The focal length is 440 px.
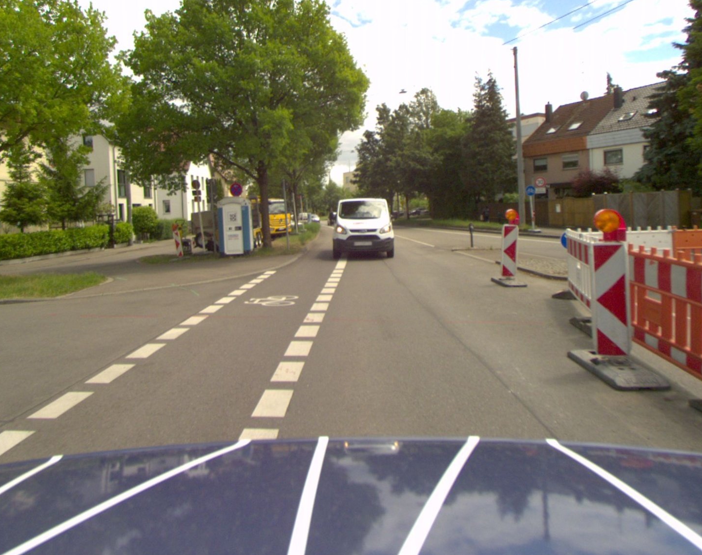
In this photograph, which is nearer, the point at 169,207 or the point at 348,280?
the point at 348,280

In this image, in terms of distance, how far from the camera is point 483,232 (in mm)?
32069

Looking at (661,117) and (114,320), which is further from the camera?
(661,117)

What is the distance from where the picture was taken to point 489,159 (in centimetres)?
3876

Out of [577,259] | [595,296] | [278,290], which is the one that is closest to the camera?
[595,296]

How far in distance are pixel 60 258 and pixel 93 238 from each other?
2922 millimetres

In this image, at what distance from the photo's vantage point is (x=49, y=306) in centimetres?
866

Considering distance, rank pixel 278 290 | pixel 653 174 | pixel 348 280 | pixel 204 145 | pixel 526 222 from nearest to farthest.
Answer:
pixel 278 290 → pixel 348 280 → pixel 204 145 → pixel 653 174 → pixel 526 222

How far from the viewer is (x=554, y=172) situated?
37.7 meters

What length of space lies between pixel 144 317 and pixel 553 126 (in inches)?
1646

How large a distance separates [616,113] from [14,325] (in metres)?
41.5

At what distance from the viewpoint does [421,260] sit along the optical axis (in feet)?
51.7

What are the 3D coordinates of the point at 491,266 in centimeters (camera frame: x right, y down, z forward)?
(408, -36, 1338)

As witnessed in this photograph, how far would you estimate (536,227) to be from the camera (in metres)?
31.5

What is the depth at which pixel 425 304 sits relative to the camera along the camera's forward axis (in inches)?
326

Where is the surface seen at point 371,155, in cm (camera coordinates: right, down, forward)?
(293, -1820, 6463)

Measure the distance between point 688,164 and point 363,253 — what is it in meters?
16.7

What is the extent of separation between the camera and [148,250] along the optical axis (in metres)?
27.3

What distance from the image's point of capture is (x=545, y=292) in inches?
366

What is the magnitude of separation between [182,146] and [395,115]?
149ft

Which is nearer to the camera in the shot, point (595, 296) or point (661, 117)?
point (595, 296)

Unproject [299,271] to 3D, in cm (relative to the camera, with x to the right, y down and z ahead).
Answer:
(-148, -20, 1228)

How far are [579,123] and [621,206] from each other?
61.1ft
